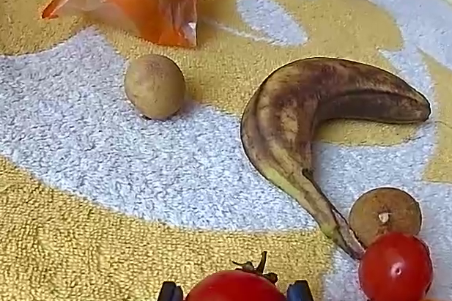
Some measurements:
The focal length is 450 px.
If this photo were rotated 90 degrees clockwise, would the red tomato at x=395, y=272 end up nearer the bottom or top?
bottom
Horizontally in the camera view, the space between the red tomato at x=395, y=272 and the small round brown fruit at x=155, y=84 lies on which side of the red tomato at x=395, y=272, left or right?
left
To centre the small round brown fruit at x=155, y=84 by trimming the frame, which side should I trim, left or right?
right
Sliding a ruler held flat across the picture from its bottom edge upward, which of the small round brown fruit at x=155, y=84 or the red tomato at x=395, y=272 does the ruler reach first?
the red tomato
